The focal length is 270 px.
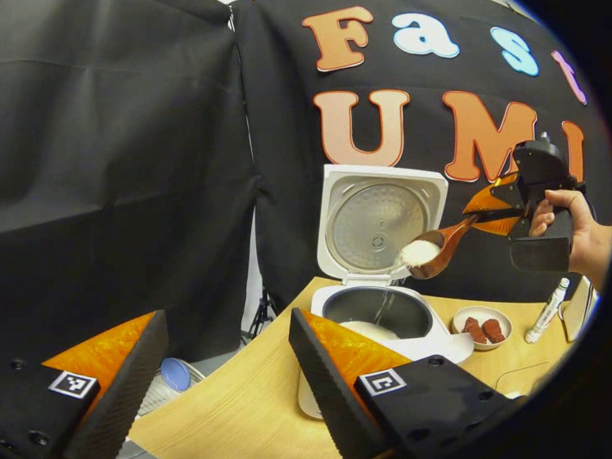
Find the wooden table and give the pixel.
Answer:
(240, 427)

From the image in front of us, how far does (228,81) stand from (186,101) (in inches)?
12.92

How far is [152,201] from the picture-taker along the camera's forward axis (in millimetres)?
584

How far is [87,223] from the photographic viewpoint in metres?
0.414

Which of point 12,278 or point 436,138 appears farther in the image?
point 436,138

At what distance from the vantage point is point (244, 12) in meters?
0.836

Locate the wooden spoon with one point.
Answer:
(446, 243)

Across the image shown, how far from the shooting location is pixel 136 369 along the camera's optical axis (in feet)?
0.256

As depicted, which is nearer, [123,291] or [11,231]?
[11,231]

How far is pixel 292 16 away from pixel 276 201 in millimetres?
956

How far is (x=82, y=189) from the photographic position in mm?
388

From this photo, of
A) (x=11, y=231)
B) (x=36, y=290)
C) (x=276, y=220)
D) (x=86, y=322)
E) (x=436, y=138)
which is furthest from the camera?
(x=276, y=220)

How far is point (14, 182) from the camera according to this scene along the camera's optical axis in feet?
0.793

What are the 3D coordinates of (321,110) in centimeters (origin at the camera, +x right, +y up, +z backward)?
(8.6, 48.4, -87.7)

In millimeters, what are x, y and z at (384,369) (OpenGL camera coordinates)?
(38, -64, -92)

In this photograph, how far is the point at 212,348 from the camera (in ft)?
3.591

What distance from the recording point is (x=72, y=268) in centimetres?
39.6

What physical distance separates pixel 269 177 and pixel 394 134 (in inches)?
20.71

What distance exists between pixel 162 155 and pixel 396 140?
71.1cm

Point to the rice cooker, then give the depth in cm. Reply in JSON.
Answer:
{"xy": [384, 304], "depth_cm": 52.1}
